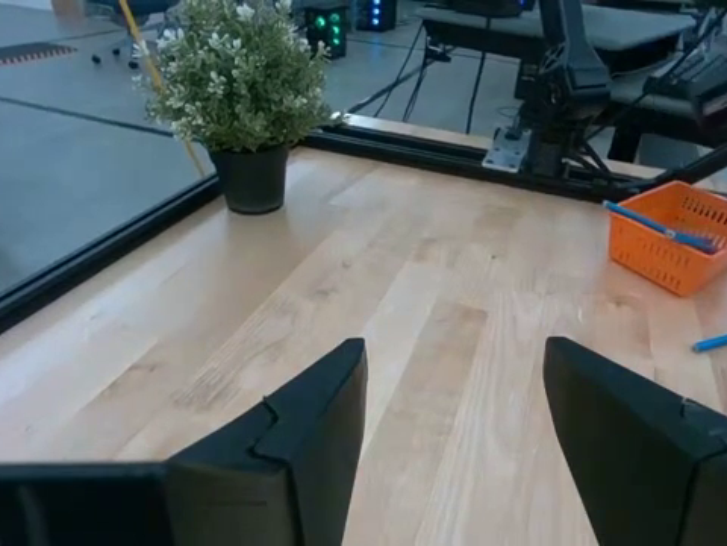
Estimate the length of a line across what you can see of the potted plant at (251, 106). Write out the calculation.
True size ~ 16.6 cm
Opposite edges: (149, 106), (327, 106)
Size in pixels = 327 - 149 = 178 px
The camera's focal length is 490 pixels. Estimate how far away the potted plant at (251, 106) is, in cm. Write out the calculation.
Distance = focal length * true size / size in pixels = 490 * 16.6 / 178 = 45.7 cm
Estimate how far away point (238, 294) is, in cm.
43.5
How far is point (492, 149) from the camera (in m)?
0.71
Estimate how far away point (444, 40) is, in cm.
108.3
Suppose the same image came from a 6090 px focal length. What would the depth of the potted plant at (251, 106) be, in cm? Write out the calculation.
Distance = focal length * true size / size in pixels = 6090 * 16.6 / 178 = 567.9 cm
